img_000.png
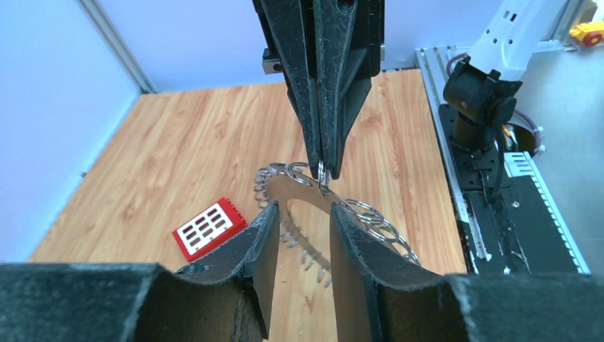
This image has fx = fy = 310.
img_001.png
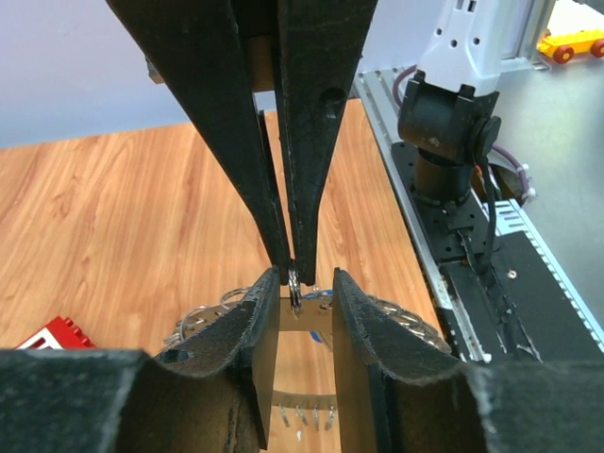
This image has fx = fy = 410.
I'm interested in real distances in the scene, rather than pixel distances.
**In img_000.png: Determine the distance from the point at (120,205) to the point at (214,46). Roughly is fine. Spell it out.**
forty-three centimetres

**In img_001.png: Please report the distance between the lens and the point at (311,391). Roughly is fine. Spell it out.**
thirty-five centimetres

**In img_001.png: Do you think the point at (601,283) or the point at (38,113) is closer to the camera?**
the point at (601,283)

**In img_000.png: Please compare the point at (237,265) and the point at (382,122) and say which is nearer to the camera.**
the point at (237,265)

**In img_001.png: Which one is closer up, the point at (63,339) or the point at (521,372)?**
the point at (521,372)

